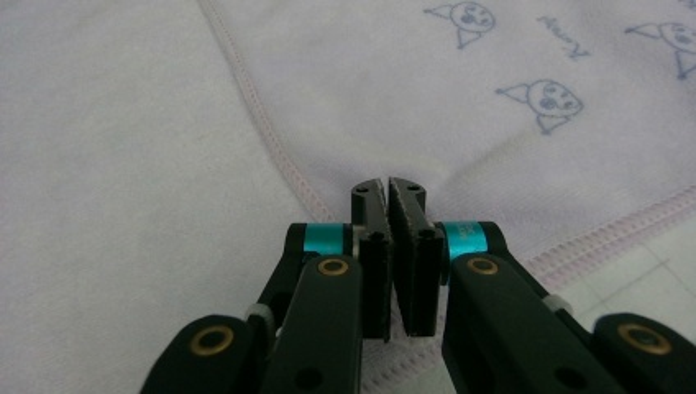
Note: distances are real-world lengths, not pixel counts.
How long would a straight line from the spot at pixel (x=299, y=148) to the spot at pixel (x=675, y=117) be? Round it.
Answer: 17 centimeters
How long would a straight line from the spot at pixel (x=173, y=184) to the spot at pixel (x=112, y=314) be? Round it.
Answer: 6 centimeters
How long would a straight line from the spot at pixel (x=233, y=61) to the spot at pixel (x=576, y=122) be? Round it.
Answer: 18 centimeters
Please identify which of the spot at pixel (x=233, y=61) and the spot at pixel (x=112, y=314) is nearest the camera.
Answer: the spot at pixel (x=112, y=314)
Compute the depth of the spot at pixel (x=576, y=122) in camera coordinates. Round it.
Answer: 16 centimeters
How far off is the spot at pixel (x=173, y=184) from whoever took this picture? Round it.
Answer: 17 centimeters
